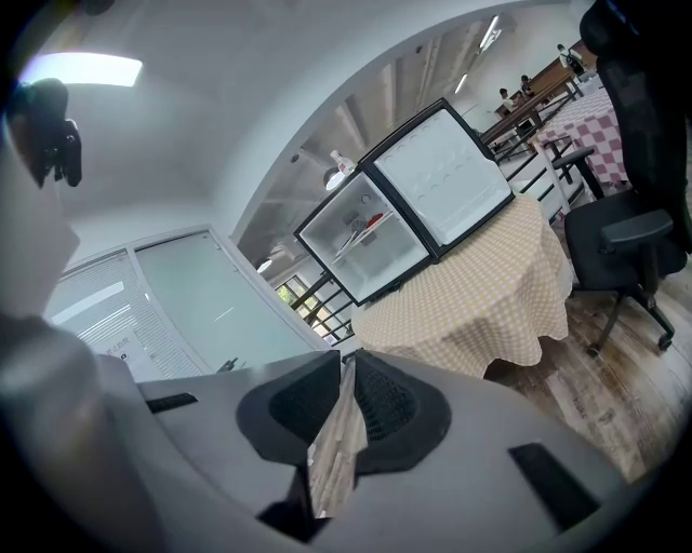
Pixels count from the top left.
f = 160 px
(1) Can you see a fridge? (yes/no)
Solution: Yes.
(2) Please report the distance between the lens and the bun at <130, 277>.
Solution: Not in this picture.
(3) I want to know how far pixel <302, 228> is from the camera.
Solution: 70.6 cm.
